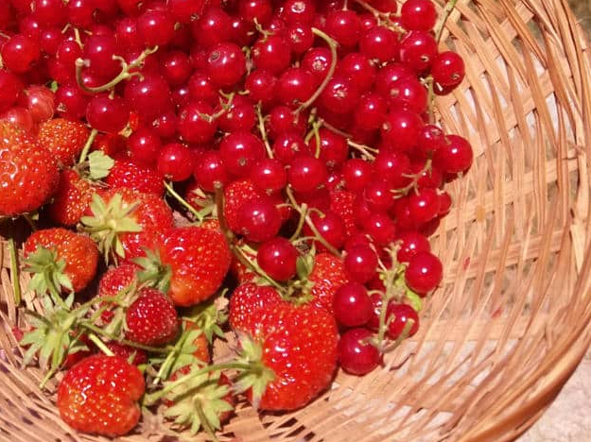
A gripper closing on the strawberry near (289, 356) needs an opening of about 26 millimeters.
